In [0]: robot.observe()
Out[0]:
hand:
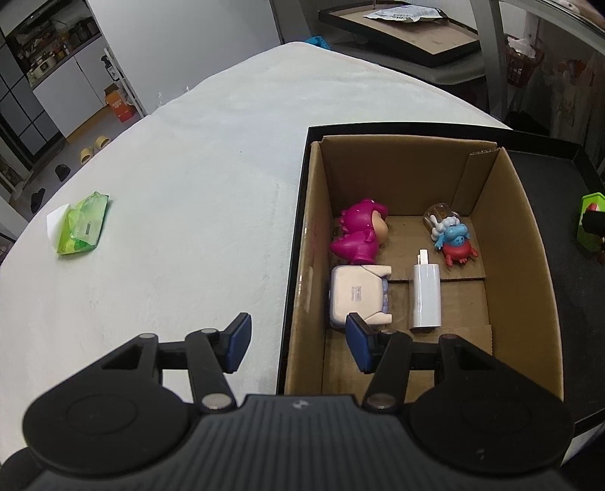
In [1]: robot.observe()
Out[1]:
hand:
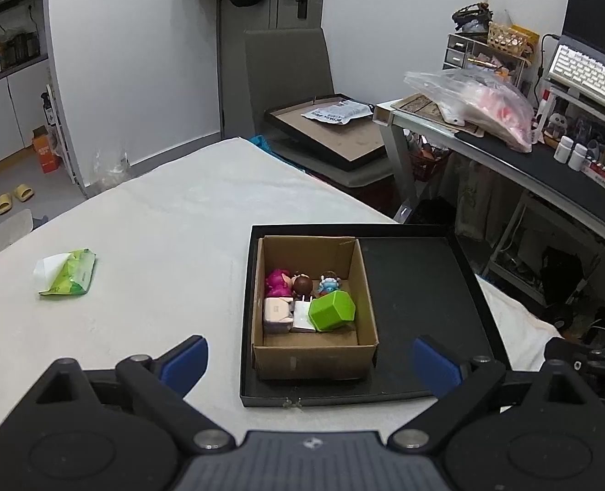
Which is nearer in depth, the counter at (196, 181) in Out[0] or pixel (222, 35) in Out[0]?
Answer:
the counter at (196, 181) in Out[0]
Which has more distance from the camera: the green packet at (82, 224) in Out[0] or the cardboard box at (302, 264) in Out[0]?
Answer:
the green packet
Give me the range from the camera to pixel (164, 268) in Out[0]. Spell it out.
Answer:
twenty-seven centimetres
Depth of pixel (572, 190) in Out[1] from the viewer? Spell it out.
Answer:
forty-five centimetres
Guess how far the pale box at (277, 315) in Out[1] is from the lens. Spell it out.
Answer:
forty-five centimetres
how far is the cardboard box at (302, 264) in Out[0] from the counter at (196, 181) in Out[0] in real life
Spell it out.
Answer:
twenty-five centimetres
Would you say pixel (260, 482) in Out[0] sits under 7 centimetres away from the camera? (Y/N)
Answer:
Y
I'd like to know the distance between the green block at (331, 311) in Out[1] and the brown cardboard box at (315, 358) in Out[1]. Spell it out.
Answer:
nine centimetres
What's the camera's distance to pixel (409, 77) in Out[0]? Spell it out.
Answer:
thirty-seven centimetres
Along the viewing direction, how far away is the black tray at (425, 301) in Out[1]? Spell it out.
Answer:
fifty-three centimetres
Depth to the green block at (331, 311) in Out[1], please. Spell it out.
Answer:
forty-five centimetres
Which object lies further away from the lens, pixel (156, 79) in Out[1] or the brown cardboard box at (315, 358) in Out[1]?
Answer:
pixel (156, 79) in Out[1]
